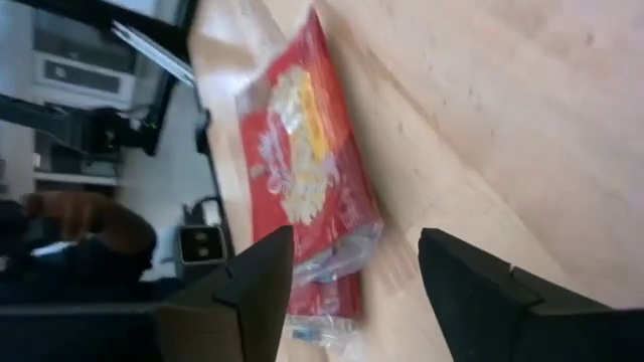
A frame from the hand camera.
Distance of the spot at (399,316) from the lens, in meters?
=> Estimated at 0.171 meters.
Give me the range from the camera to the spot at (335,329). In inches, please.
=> Roughly 7.7 inches from the viewpoint.
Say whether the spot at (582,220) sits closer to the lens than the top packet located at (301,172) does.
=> yes
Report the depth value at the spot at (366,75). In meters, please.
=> About 0.209 meters from the camera.
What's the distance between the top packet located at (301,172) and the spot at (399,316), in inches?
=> I'd say 3.9 inches.
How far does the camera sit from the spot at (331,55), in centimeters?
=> Its depth is about 24.2 centimeters.
